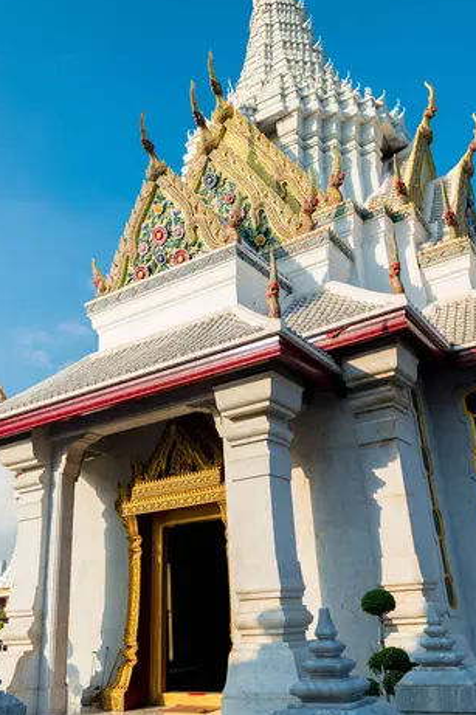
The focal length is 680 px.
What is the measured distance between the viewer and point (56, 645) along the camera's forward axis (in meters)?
7.83

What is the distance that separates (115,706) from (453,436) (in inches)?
203

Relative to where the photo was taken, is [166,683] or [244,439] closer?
[244,439]

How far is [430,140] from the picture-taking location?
1379 cm

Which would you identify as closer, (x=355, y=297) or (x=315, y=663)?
(x=315, y=663)

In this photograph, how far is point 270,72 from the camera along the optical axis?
19788 mm

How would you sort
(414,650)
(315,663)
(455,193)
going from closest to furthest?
(315,663), (414,650), (455,193)

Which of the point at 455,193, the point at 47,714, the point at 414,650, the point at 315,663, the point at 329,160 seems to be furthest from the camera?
the point at 329,160

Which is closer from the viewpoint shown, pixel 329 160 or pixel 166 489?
pixel 166 489

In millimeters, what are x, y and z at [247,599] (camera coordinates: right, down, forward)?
(83, 2193, 6185)

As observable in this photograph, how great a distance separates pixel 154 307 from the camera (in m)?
10.3

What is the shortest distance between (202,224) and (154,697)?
6.50 m

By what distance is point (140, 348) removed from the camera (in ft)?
30.7

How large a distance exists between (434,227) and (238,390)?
7.26m

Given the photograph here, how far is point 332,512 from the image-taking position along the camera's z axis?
7509 mm

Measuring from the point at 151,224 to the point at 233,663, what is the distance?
711 centimetres

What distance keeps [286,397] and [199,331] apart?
180 centimetres

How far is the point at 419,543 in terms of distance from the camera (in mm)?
6864

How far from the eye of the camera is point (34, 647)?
778 centimetres

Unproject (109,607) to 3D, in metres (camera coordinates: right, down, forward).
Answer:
(-1.68, 3.26, 8.88)

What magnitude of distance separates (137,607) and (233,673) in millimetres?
2973

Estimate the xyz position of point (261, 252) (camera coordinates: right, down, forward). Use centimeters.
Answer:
(38, -174, 1108)

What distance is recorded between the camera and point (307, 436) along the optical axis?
26.0ft
